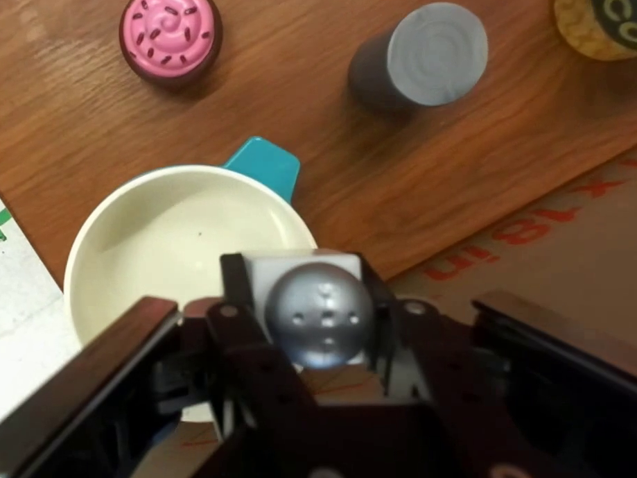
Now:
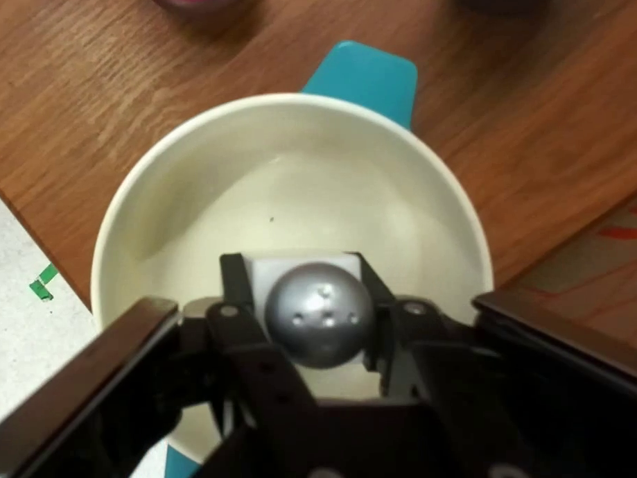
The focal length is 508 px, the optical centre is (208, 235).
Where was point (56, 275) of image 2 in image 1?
[11, 220]
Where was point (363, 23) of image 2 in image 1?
[283, 101]
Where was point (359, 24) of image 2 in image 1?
[280, 102]
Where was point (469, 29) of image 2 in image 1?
[356, 119]
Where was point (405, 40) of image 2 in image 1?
[311, 119]
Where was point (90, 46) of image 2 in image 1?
[78, 84]
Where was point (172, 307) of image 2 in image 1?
on the gripper
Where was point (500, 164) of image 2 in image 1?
[363, 216]
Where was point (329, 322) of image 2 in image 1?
moved
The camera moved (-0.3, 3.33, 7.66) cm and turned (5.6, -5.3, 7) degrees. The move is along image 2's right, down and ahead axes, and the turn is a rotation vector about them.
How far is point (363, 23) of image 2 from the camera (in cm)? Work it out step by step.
Match in image 1: (283, 101)
Lens distortion: small
Corrected for the turn = (283, 101) rotated by (-5.6, 5.3, -7) degrees = (316, 140)
Shift in y = 140 - 23 = 117 px
Pixels from centre = 140 - 235 = -95 px
Depth = (focal length * move down - pixels from centre * move ahead) / shift = (508 * 3.33 - (-95) * 7.66) / 117 = (1691.64 - (-727.7)) / 117 = 2419.34 / 117 = 20.7 cm
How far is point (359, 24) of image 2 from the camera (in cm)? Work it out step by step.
Match in image 1: (280, 102)
Lens distortion: small
Corrected for the turn = (280, 102) rotated by (-5.6, 5.3, -7) degrees = (313, 142)
Shift in y = 142 - 24 = 118 px
Pixels from centre = 142 - 235 = -93 px
Depth = (focal length * move down - pixels from centre * move ahead) / shift = (508 * 3.33 - (-93) * 7.66) / 118 = (1691.64 - (-712.38)) / 118 = 2404.02 / 118 = 20.4 cm
